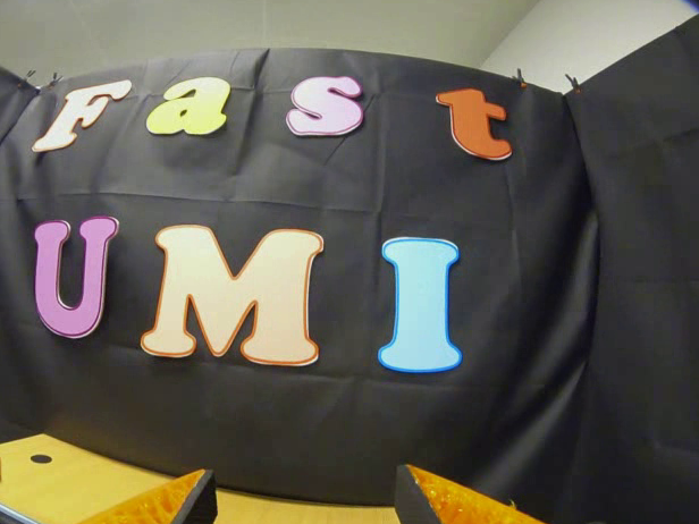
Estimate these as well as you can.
what is distance between the spot at [143, 184] and the spot at [119, 377]
I need it in centimetres.
51.6cm
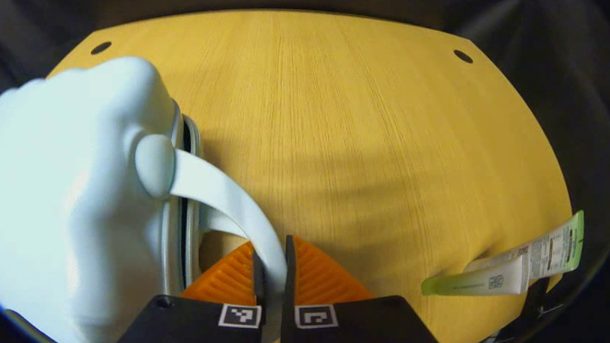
what is distance between the spot at [81, 194] and the spot at [404, 279]
I need it in centimetres.
23.7cm
